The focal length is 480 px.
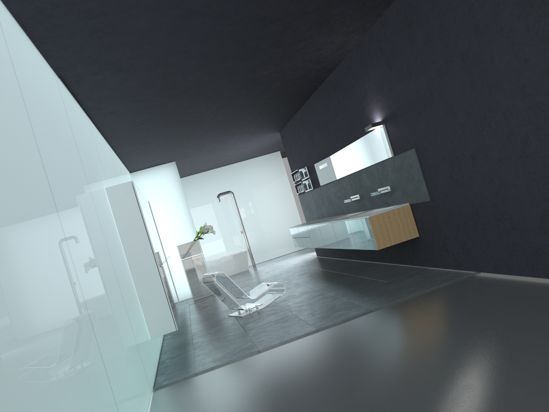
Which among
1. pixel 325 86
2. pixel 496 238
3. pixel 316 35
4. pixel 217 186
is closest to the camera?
pixel 496 238

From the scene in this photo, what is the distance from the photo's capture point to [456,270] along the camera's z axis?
6.86 m

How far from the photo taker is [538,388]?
3012 mm

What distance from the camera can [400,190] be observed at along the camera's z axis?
25.2 feet

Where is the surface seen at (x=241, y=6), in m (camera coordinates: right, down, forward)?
(-0.36, -2.28, 5.16)

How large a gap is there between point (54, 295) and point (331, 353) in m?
2.98

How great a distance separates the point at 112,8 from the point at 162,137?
5.68 m

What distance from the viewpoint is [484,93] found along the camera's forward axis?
5215 millimetres

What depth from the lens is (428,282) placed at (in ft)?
21.8

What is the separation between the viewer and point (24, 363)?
6.86 feet

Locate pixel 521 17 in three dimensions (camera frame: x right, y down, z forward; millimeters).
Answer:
(2312, -1857, 4451)

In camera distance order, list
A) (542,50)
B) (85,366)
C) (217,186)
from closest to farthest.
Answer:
(85,366) < (542,50) < (217,186)

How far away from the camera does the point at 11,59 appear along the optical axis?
353 centimetres

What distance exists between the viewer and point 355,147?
8.86 meters

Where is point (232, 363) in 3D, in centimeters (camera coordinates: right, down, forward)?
(-50, 174, 564)

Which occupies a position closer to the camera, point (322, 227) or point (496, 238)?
point (496, 238)

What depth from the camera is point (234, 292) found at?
28.1ft

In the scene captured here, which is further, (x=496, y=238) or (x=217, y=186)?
(x=217, y=186)

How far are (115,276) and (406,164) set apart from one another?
14.9 ft

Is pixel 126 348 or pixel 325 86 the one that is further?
pixel 325 86

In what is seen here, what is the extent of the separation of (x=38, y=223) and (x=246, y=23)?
3747mm

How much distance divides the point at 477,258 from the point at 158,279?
434 centimetres

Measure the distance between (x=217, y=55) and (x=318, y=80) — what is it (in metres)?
3.36
